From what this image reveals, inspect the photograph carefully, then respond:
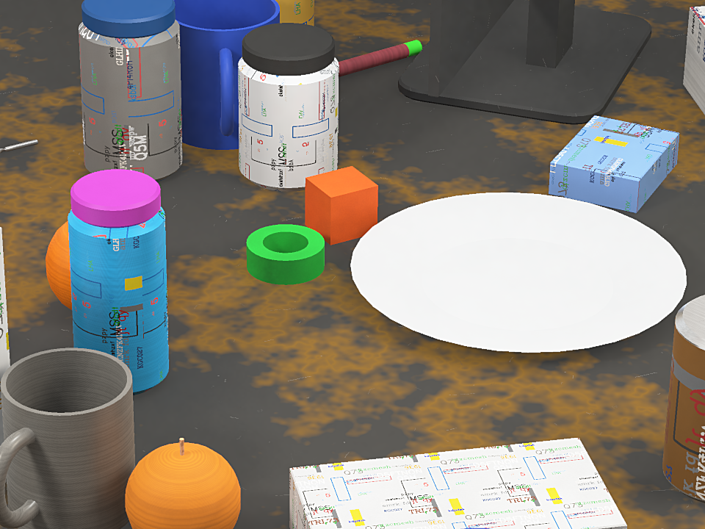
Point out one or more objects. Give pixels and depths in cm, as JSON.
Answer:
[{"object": "block", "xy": [341, 204], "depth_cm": 171.6}]

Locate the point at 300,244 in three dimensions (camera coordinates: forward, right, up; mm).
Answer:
(1704, -36, 14)

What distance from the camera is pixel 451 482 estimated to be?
1.383m

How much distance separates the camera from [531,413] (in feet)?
5.021

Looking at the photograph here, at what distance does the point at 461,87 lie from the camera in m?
1.949

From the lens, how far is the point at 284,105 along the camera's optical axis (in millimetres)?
1761

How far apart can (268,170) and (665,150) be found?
29.8 cm

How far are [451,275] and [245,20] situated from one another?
333 mm

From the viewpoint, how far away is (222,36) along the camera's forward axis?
1818 millimetres

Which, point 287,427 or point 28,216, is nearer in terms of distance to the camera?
point 287,427

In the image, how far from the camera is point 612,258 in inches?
66.93

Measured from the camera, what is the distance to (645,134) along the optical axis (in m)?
1.833

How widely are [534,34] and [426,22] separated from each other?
0.146 metres

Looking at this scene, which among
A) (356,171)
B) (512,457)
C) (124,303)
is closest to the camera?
(512,457)

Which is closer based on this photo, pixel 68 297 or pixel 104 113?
pixel 68 297

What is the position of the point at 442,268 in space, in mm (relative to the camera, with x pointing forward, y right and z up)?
(1690, 63, -3)

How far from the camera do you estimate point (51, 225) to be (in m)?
1.748

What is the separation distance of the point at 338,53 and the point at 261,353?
0.501m
